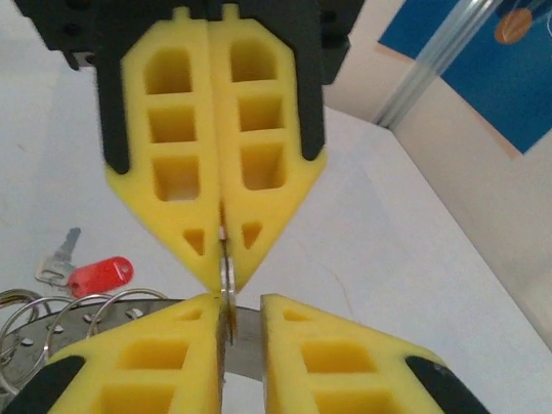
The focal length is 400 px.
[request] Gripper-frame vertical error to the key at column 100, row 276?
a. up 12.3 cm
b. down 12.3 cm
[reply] b
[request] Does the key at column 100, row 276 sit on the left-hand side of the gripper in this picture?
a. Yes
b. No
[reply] a
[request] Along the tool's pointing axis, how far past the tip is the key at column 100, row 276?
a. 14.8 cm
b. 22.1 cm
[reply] a
